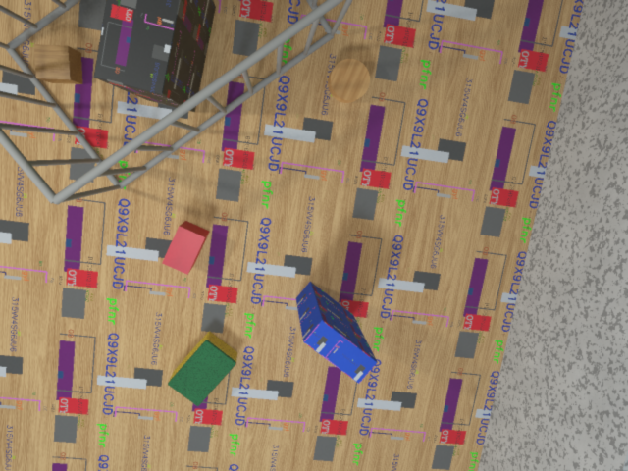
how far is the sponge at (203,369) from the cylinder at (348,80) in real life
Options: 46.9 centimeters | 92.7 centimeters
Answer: 46.9 centimeters
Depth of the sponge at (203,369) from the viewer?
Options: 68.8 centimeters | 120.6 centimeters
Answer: 68.8 centimeters
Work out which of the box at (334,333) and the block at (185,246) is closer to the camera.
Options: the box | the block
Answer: the box
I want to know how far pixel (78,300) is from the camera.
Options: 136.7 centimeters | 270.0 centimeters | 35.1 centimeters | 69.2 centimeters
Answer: 69.2 centimeters
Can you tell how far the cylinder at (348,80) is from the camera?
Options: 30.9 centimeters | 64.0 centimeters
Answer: 64.0 centimeters
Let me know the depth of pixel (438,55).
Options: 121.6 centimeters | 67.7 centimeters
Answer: 67.7 centimeters
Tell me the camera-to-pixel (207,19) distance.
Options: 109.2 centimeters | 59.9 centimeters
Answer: 59.9 centimeters
